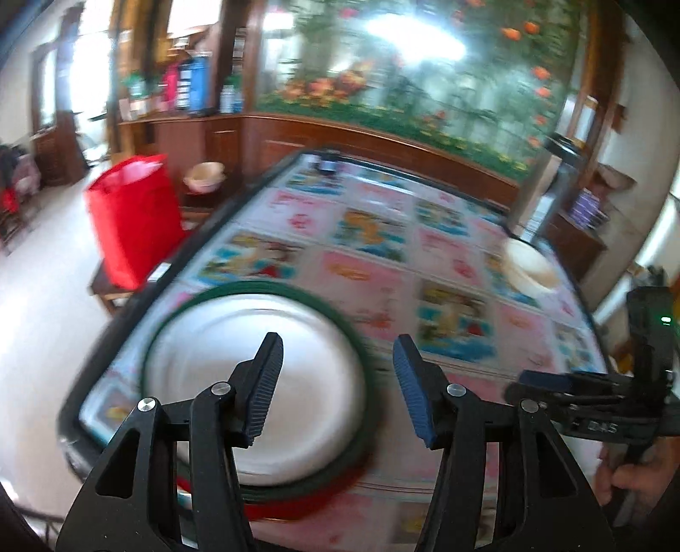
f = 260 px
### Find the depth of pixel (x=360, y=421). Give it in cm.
15.2 cm.

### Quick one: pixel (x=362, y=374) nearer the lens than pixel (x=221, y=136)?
Yes.

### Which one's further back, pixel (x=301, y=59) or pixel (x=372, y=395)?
Pixel (x=301, y=59).

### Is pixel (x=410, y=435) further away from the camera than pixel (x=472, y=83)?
No.

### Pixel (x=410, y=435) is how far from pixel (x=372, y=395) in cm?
9.2 cm.

